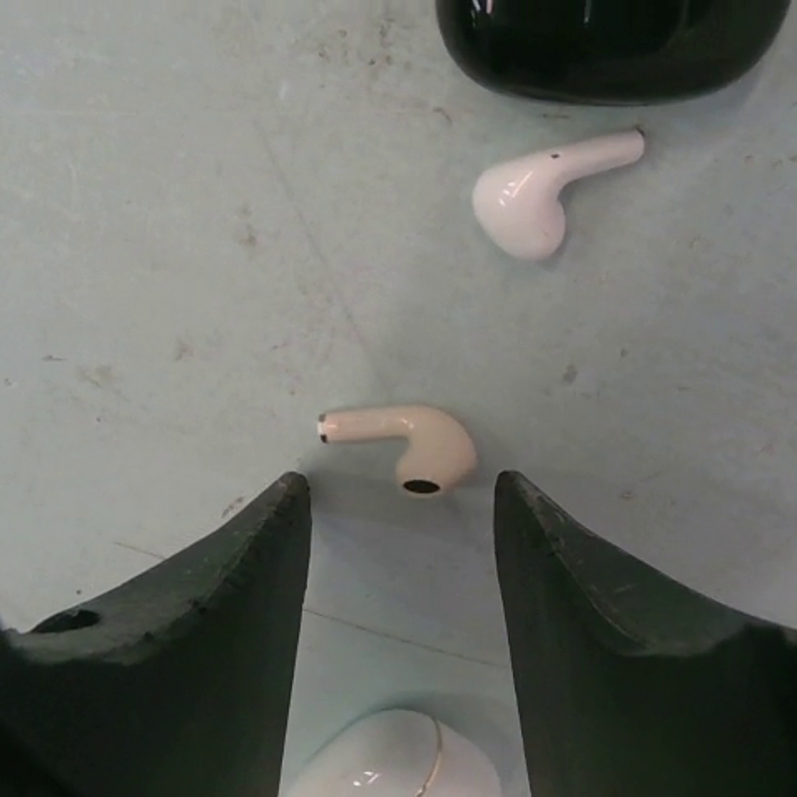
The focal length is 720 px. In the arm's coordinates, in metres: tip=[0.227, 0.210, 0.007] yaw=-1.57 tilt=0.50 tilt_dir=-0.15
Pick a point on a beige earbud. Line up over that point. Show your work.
Beige earbud: at (437, 464)
Going straight down, the gripper lands at: (397, 485)
Offset right in the picture ~ 0.008 m
Offset up in the picture ~ 0.006 m
Picture right, in the arm's axes = (cos(yaw), sin(yaw)) = (cos(-1.57), sin(-1.57)) = (0.001, -1.000)
Picture up, in the arm's axes = (-sin(yaw), cos(yaw)) = (1.000, 0.001)
Move = offset right * picture right + offset up * picture up = 0.008 * (0.001, -1.000) + 0.006 * (1.000, 0.001) = (0.006, -0.008) m
Goal = tip + move = (0.227, 0.210) + (0.006, -0.008) = (0.233, 0.202) m
Length of the move = sqrt(0.006**2 + (-0.008)**2) = 0.010 m
Lined up to begin with (within 0.02 m)? 0.010 < 0.02, so yes
